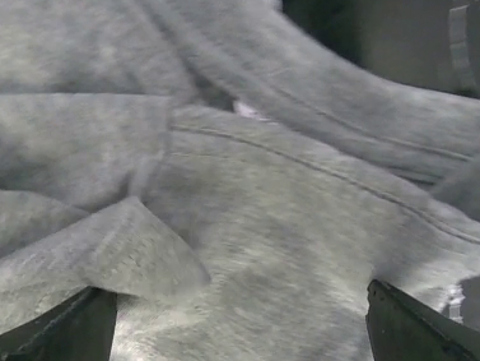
Question: How far do the fingertips need to slide left or right to match up with the grey cloth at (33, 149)?
Answer: 5.5 cm left.

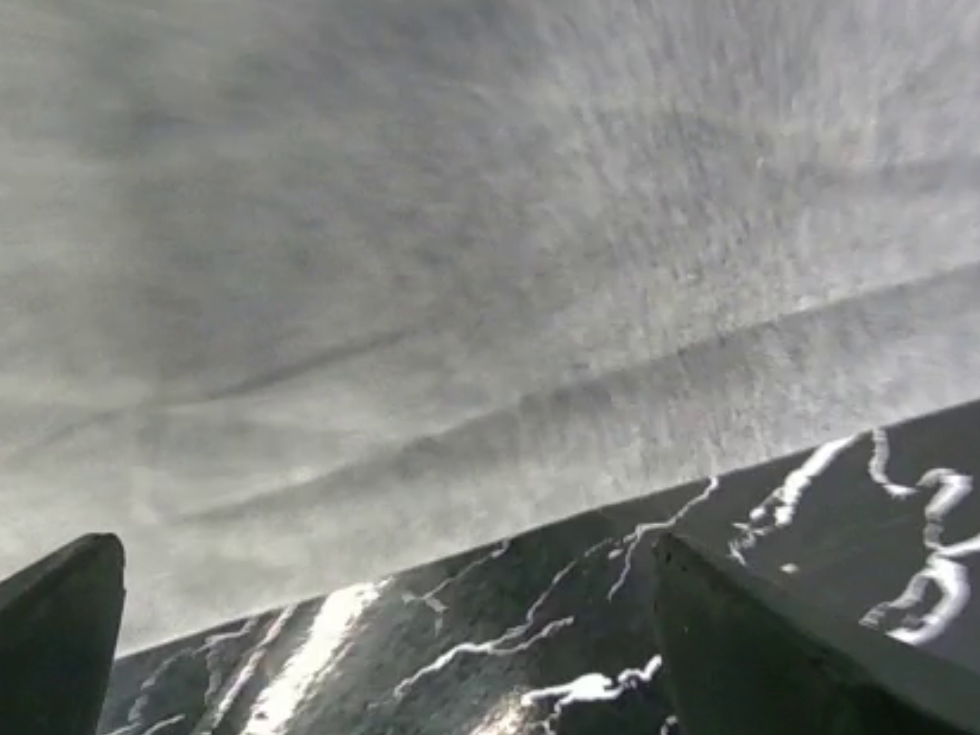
Question: How far do the fingertips need to slide left or right to match up with the grey cloth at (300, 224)?
Answer: 1.1 cm left.

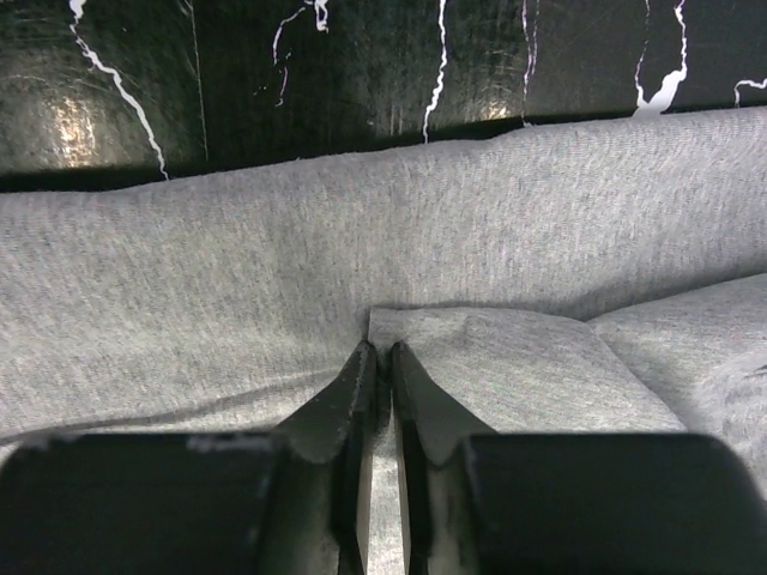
Question: How far do the fingertips need to slide left or right to match up with the grey cloth at (198, 302)?
Answer: 4.7 cm left.

